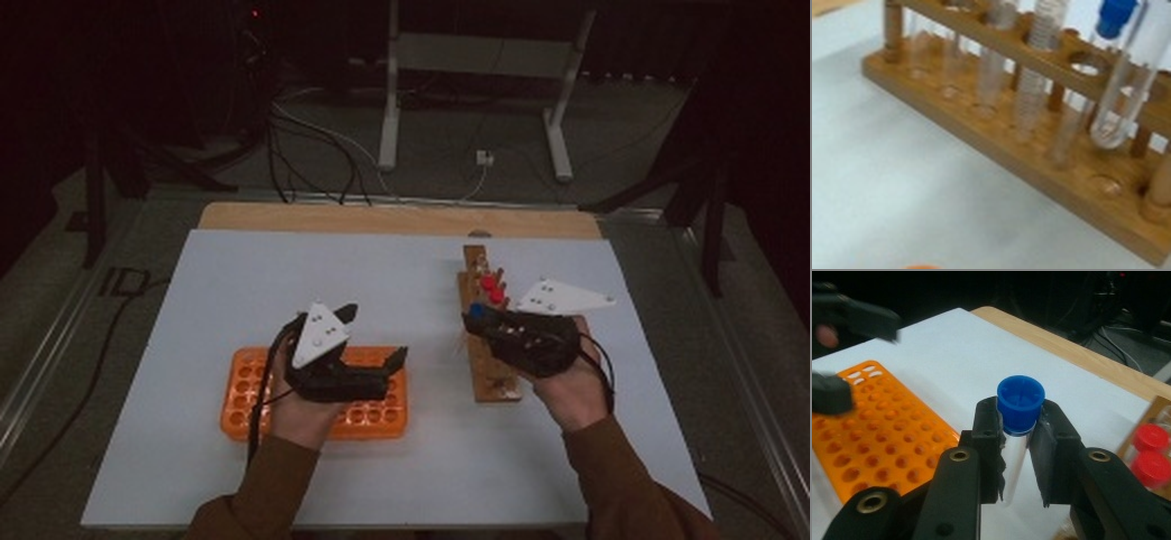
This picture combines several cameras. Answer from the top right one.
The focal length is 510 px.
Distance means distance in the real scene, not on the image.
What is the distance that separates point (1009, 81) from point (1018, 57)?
94mm

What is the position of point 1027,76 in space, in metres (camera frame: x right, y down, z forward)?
(0.021, -0.035, 0.307)

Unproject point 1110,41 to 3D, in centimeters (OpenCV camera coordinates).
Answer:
(5.8, -4.7, 25.9)

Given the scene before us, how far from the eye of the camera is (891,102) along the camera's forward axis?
0.362m

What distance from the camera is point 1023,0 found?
1.641 ft

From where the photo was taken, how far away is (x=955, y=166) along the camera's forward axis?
322 millimetres

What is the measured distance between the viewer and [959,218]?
0.959ft

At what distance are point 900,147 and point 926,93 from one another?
44 millimetres

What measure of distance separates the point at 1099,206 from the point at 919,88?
0.464 ft

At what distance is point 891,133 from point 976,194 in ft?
0.243

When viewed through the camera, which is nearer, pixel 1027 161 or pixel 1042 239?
pixel 1042 239

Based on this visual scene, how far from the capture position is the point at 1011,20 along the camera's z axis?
0.935 ft

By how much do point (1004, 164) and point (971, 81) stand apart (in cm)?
7.3

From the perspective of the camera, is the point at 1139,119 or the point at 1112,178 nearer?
the point at 1139,119

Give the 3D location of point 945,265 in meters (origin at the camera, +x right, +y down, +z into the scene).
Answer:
(-0.024, 0.067, 0.269)

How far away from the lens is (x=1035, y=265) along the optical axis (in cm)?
27.6

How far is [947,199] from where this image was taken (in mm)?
302

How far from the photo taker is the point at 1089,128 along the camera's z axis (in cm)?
33.7

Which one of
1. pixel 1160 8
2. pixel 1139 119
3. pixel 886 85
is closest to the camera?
pixel 1160 8

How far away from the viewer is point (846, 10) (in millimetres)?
452

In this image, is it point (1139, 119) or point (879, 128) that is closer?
point (1139, 119)

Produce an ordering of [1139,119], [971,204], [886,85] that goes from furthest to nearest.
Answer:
[886,85] > [971,204] > [1139,119]

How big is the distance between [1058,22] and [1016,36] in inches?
0.97
